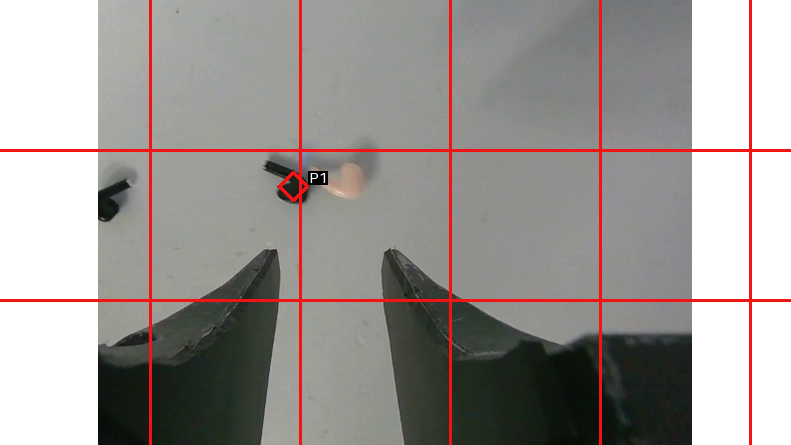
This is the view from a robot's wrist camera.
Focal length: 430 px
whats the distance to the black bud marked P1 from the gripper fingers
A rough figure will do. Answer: My estimate: 0.09 m.
